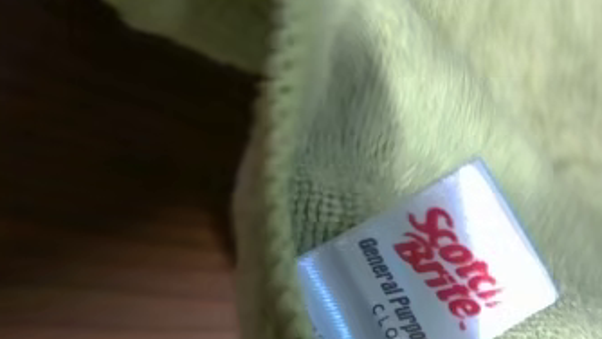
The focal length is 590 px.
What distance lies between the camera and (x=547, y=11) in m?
0.21

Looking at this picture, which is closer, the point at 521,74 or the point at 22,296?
the point at 22,296

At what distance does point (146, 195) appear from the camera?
119 millimetres

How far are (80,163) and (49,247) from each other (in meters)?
0.02

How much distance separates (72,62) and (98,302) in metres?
0.04

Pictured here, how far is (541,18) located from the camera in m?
0.21

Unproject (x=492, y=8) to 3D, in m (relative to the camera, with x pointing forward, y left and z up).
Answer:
(0.187, -0.062, 0.052)

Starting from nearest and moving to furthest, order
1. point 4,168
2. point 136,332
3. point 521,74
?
point 4,168 < point 136,332 < point 521,74

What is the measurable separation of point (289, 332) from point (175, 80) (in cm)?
6.4

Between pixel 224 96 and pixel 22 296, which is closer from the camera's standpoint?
pixel 22 296

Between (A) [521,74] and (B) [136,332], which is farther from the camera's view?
(A) [521,74]

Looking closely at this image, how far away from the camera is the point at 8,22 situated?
9.9 cm

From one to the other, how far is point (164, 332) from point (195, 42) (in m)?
0.06

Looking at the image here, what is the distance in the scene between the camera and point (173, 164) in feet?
0.40

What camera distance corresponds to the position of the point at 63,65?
0.11 m

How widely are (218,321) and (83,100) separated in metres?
0.06

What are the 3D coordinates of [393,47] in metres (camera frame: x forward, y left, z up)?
(0.130, -0.021, 0.026)

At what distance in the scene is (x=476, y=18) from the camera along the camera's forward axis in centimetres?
18.2

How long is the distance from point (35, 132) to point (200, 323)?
0.05 m

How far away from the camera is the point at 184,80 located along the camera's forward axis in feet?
0.40

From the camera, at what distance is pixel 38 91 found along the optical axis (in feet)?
0.34

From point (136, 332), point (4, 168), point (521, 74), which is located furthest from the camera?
point (521, 74)

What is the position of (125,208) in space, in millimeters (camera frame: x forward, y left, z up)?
(117, 33, -8)
